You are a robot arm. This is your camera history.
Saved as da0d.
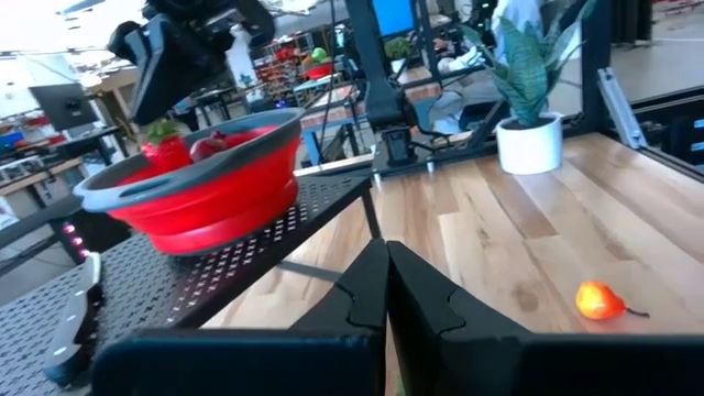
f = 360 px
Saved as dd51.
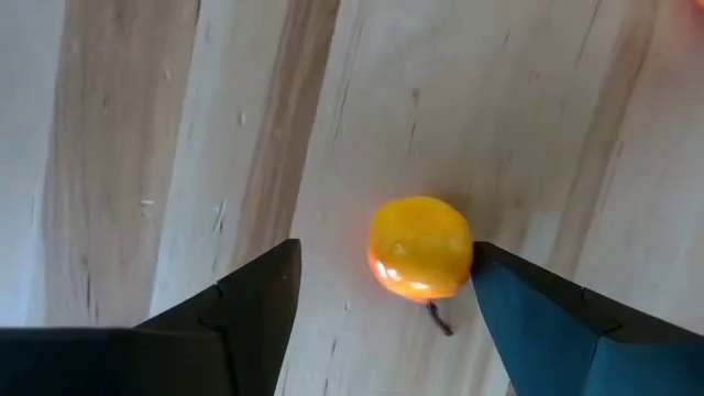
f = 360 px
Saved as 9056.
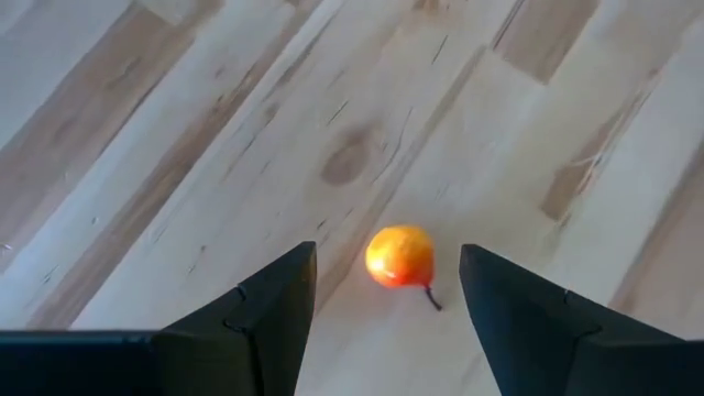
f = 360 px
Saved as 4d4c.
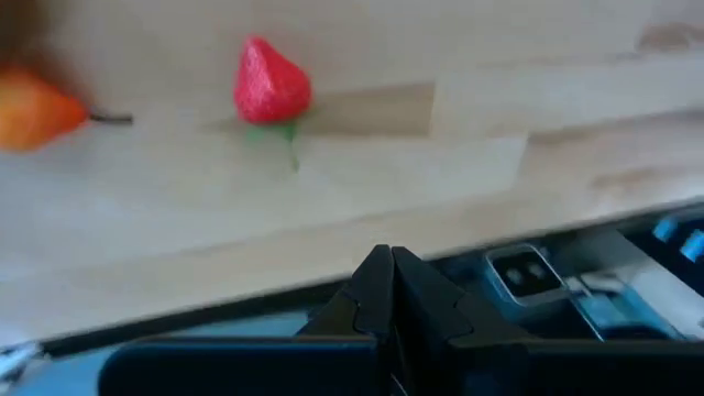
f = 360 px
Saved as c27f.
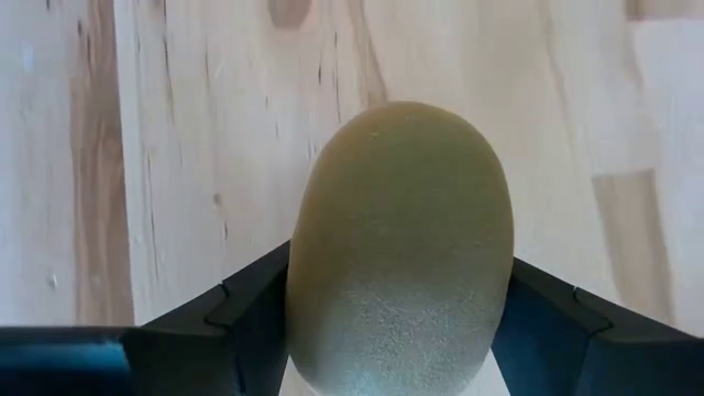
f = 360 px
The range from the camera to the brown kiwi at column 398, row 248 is 7 cm.
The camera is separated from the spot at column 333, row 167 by 7 cm.
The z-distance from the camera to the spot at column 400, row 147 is 7 cm.
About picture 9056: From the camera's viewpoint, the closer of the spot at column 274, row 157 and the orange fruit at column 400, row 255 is the orange fruit at column 400, row 255.
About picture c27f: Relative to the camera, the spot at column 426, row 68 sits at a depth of 15 cm.
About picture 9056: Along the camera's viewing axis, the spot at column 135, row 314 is 18 cm out.
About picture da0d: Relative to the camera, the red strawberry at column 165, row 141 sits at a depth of 31 cm.
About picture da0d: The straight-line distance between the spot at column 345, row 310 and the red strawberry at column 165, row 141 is 31 cm.
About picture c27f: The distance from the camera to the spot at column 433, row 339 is 7 cm.
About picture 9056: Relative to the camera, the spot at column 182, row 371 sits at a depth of 4 cm.
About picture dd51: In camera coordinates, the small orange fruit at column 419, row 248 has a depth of 10 cm.
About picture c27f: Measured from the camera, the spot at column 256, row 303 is 7 cm away.
